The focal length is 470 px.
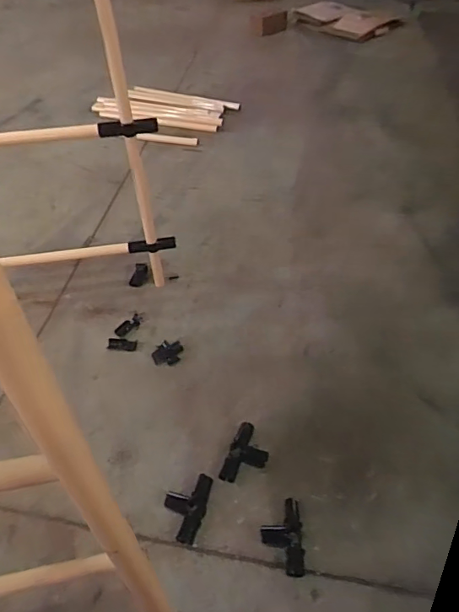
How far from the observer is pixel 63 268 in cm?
149.5

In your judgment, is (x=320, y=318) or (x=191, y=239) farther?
(x=191, y=239)

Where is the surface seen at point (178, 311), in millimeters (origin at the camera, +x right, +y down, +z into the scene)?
(-152, 16, 1414)

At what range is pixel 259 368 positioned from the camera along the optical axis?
120.8 cm

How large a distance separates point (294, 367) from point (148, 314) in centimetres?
44.7

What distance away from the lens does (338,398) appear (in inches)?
45.64

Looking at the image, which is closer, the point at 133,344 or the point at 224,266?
the point at 133,344

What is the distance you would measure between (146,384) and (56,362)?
235 millimetres

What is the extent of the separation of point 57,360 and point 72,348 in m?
0.06

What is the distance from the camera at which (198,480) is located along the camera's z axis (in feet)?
3.36

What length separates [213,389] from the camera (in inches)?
45.96

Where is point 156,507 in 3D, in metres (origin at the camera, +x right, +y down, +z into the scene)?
(-0.153, 0.420, 0.991)

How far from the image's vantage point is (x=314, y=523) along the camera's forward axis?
39.25 inches

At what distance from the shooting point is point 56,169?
195.8 centimetres

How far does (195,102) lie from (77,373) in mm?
1515

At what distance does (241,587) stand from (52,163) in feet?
5.71

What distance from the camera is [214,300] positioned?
4.679 ft

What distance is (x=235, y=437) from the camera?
1.08 metres

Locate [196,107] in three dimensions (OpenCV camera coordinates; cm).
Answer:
(-15.1, -90.0, 215.0)

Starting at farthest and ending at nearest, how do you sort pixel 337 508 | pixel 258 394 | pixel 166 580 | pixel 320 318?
pixel 320 318 → pixel 258 394 → pixel 337 508 → pixel 166 580

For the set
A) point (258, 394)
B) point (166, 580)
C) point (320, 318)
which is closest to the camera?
point (166, 580)

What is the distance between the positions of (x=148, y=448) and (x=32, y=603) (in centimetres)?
34.5

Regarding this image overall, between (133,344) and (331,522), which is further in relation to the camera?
(133,344)
